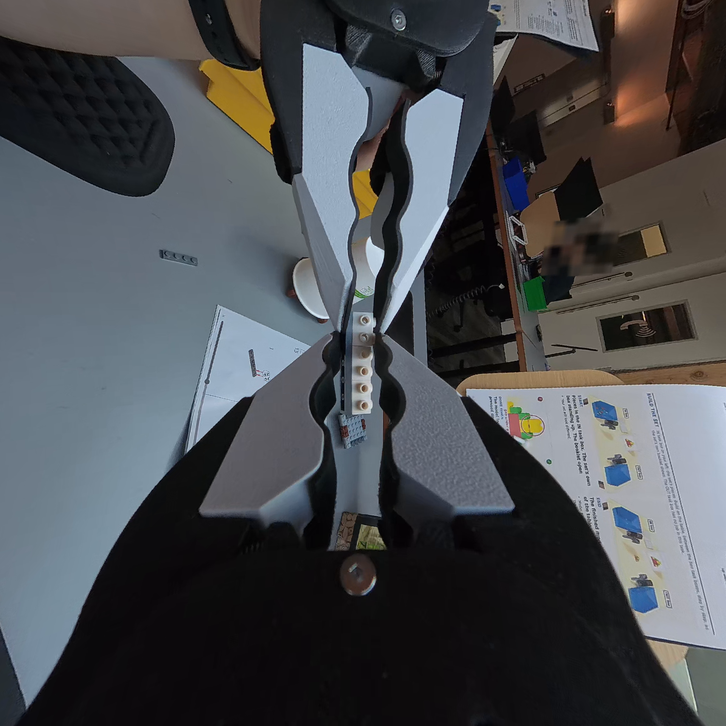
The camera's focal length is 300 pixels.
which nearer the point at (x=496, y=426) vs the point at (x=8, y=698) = The point at (x=496, y=426).
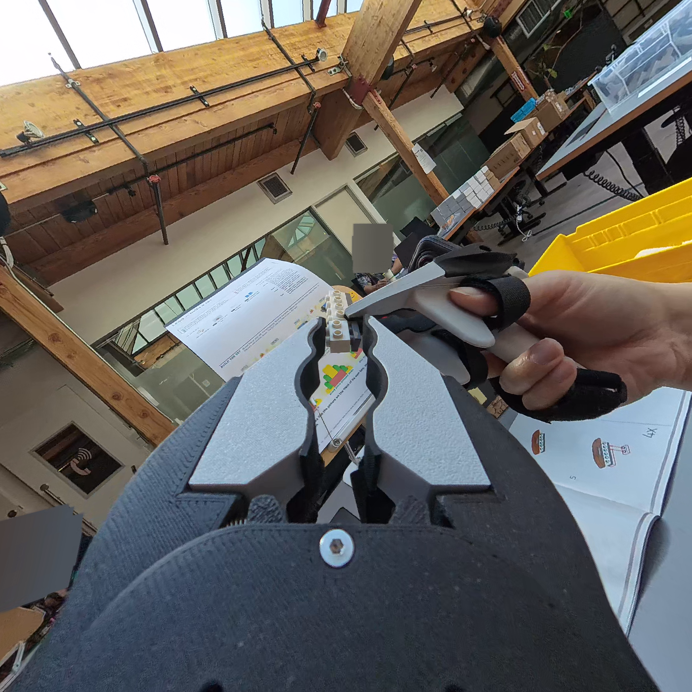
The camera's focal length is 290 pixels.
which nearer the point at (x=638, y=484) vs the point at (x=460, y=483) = The point at (x=460, y=483).
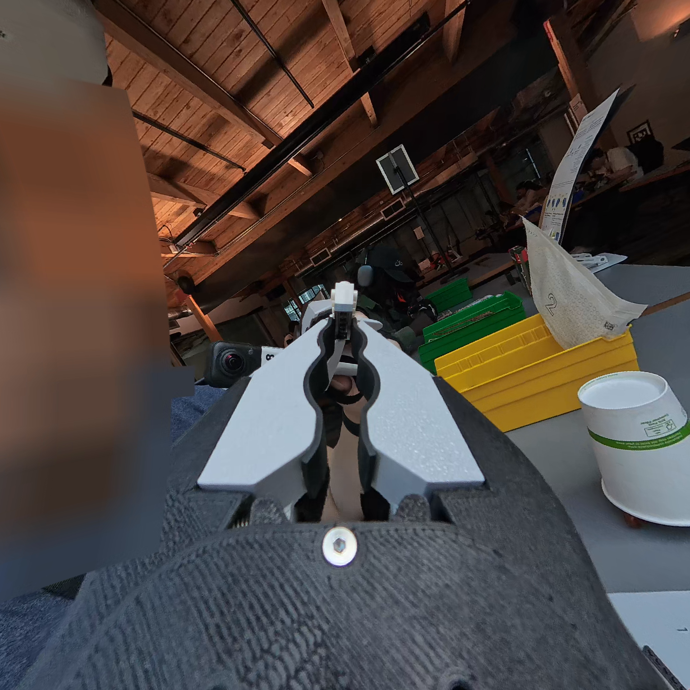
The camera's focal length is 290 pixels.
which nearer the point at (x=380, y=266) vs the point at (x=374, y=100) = The point at (x=380, y=266).
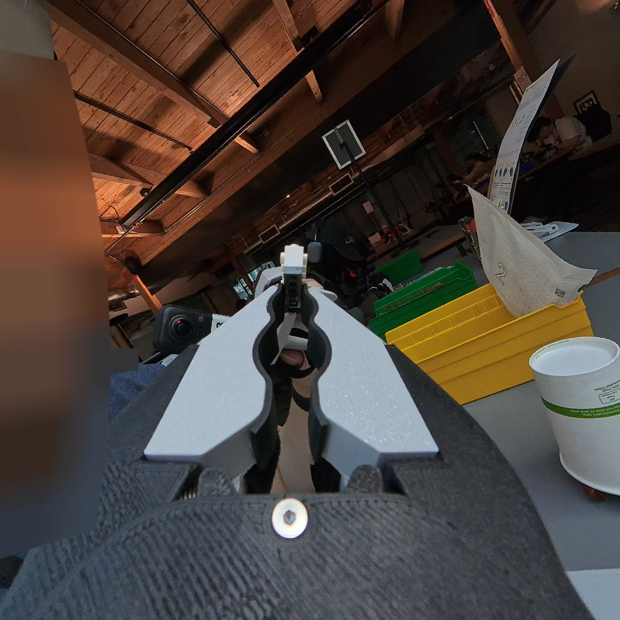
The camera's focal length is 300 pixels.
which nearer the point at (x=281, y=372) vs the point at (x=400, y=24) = The point at (x=281, y=372).
